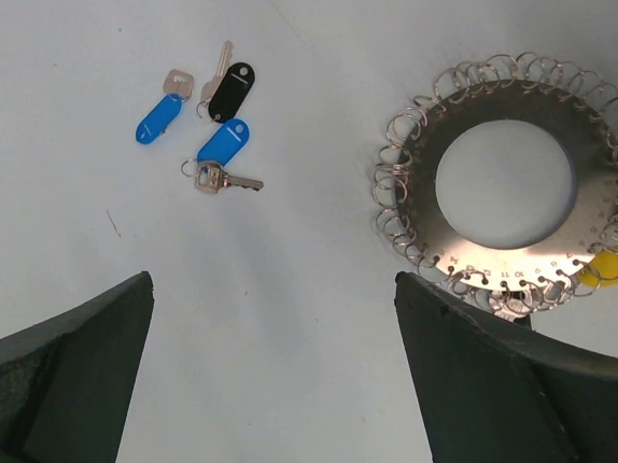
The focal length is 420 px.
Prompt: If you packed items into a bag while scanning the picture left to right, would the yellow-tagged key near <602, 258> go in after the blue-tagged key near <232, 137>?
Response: yes

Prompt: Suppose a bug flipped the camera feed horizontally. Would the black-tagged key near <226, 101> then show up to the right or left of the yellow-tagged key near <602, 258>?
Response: right

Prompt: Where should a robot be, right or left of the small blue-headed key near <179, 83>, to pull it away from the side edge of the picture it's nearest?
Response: right

